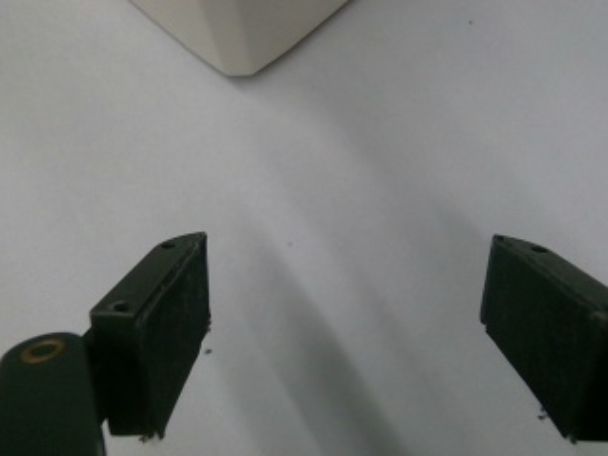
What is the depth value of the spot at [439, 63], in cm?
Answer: approximately 16.7 centimetres
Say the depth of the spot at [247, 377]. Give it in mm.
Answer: approximately 133 millimetres
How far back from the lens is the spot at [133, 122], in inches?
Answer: approximately 6.4 inches
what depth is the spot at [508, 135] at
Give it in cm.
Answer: approximately 15.7 centimetres
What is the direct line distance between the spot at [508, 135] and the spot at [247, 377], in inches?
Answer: approximately 5.1 inches
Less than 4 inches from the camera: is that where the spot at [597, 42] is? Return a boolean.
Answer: false
